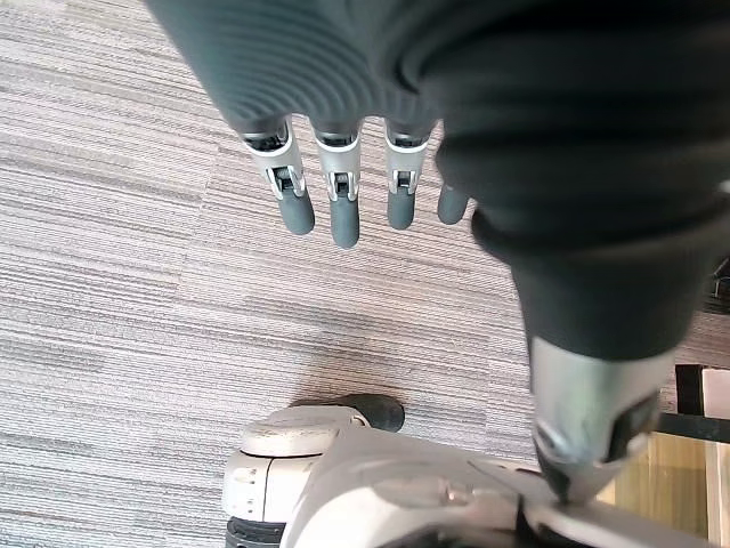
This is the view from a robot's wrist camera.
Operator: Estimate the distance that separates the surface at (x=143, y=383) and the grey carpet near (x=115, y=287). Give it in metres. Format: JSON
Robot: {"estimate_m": 0.150}
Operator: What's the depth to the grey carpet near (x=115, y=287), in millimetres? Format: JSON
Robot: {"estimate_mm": 518}
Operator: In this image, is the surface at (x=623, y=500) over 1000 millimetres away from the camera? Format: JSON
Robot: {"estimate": false}
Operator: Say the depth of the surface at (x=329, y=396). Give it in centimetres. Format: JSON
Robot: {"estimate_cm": 53.6}
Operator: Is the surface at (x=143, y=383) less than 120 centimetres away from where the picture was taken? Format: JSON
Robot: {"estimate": true}
